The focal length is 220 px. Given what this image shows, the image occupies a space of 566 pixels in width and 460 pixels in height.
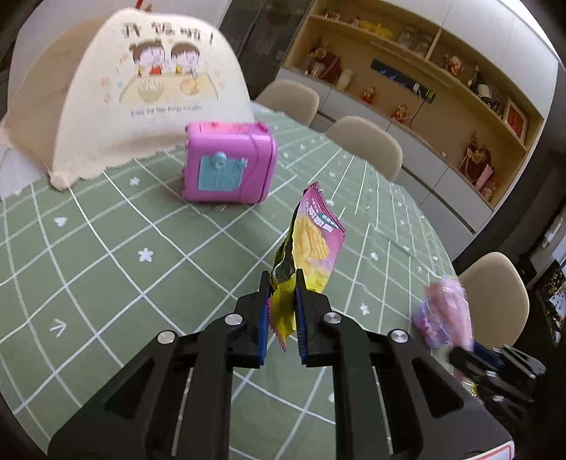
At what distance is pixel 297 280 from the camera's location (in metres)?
0.107

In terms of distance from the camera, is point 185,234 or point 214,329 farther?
point 185,234

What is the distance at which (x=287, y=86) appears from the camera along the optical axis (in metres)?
1.087

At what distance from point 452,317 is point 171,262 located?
286mm

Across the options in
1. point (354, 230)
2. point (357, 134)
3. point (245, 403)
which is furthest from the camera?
point (357, 134)

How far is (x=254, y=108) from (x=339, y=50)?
46.80 inches

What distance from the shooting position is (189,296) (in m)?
0.147

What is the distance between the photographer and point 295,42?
108.5 centimetres

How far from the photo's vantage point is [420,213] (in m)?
0.542

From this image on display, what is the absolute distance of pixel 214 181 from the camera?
0.660 feet

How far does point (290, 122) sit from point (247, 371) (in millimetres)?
675

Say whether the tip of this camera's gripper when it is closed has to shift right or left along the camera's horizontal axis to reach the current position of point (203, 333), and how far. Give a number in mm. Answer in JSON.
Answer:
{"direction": "left", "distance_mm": 28}

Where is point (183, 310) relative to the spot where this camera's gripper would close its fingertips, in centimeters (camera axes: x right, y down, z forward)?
(-7.0, 2.6, 0.6)

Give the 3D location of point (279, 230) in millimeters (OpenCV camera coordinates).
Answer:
(-1, 5, 241)

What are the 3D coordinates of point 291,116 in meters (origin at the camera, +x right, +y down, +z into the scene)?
(0.058, -0.598, 1.081)

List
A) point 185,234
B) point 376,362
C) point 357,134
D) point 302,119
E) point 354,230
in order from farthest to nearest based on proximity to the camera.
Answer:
point 302,119
point 357,134
point 354,230
point 185,234
point 376,362

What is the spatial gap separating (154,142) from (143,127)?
2.8 centimetres

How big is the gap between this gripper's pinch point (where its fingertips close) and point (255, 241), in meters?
0.091

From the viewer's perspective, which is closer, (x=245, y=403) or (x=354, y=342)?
(x=354, y=342)

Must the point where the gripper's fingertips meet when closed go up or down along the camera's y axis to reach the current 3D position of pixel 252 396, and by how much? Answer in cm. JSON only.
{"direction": "down", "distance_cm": 7.7}

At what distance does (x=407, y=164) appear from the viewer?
106.4 cm

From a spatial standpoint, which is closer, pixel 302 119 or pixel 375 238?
pixel 375 238

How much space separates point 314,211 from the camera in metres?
0.161

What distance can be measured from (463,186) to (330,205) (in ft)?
3.762

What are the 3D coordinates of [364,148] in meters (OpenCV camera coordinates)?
(0.383, -0.355, 0.908)

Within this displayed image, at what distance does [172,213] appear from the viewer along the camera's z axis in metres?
0.196

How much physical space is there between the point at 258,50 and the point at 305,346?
1828mm
